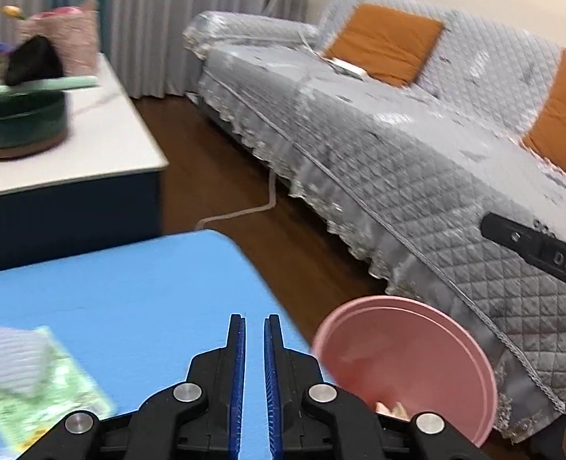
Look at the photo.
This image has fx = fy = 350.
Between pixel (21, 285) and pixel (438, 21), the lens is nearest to pixel (21, 285).
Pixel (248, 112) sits 1.26 metres from the camera.
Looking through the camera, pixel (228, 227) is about 1.03 metres away.
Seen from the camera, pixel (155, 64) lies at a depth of 1.91 metres.
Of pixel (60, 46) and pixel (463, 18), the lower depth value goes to pixel (60, 46).
